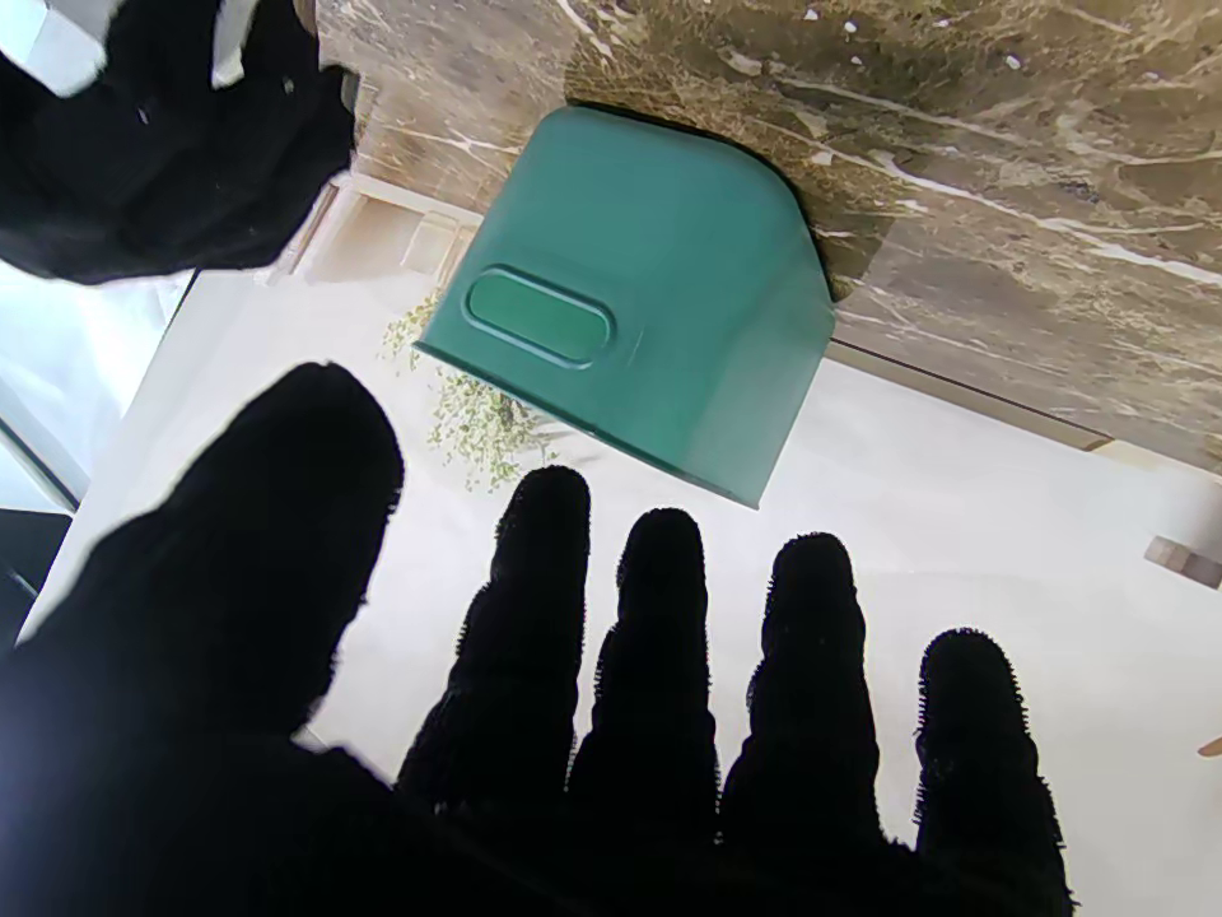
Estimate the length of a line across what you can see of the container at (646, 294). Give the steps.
True span ≈ 14.5 cm
Edge pixels: (584, 430), (728, 142)
Span in pixels = √((728 - 584)² + (430 - 142)²) = 322 px
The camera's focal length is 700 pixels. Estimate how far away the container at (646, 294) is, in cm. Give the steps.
Distance from the camera = focal length × true span / span in pixels = 700 × 14.5 / 322 = 31.5 cm
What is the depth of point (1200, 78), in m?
0.17
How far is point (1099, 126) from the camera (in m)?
0.20
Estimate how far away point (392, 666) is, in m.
0.81
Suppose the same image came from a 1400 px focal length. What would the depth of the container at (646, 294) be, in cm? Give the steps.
Distance from the camera = focal length × true span / span in pixels = 1400 × 14.5 / 322 = 63.0 cm
